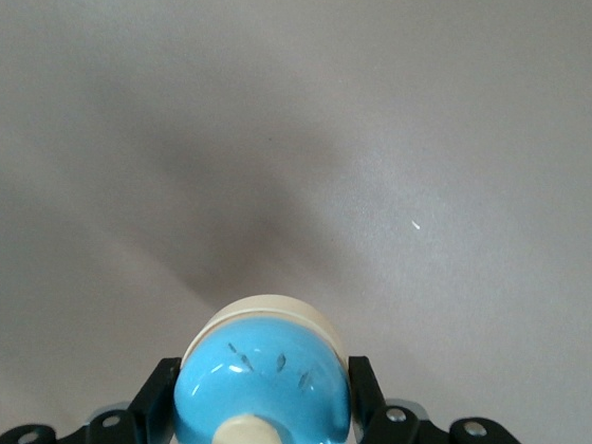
### So is the blue bell at pixel (263,398) further from the camera than 8.5 inches, would you say? Write 1 for yes and 0 for no.
0

### i need the depth for the spot at (437,65)
Give it in inches. Roughly is fine. Number only.
10

### i need the depth for the spot at (33,160)
Give it in inches. Roughly is fine. Number only.
10

### Kindly provide the distance between the blue bell at pixel (263,398) and the spot at (468,92). Give it in inches. Roughly is fine. Number only.
8

### What's the depth of the spot at (17,96) in this frame? Give it in inches. Roughly is fine. Number only.
10

### From the camera, how far is the spot at (167,117)? Give it in inches. Roughly is fine. Number only.
10

### What depth does the camera see the spot at (468,92) at? Give it in inches. Roughly is fine. Number only.
10

### Need depth of the spot at (412,174) from the camera. Give it in inches. Roughly is fine. Number only.
10

